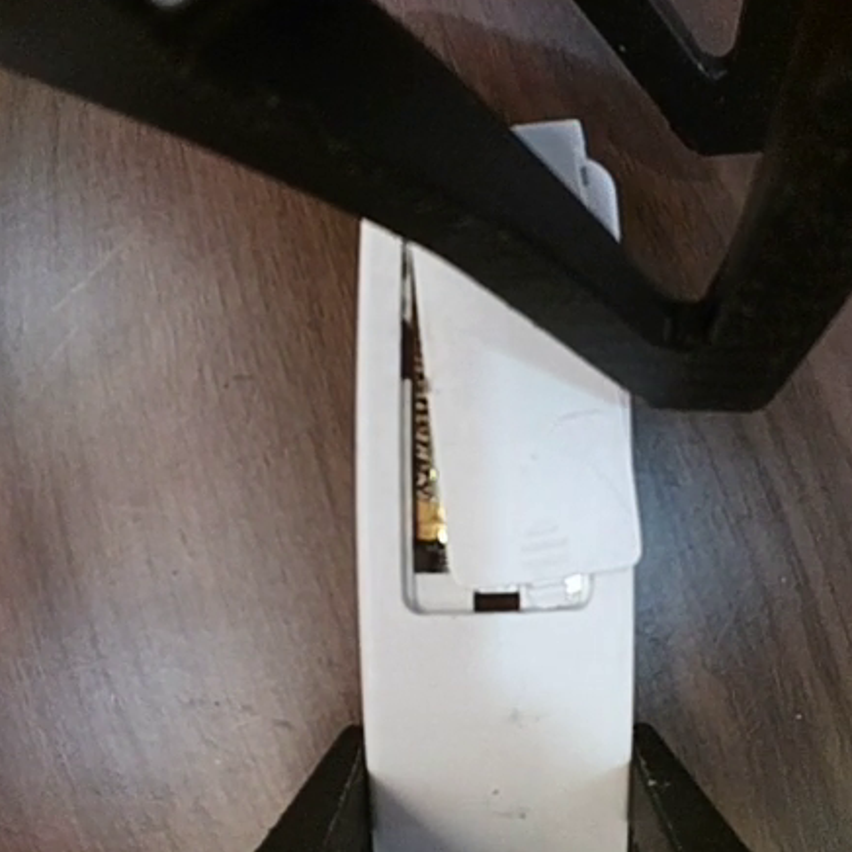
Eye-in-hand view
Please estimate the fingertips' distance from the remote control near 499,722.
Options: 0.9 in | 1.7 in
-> 0.9 in
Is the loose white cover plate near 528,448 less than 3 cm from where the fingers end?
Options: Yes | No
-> No
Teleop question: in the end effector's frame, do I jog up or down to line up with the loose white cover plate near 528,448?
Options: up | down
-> up
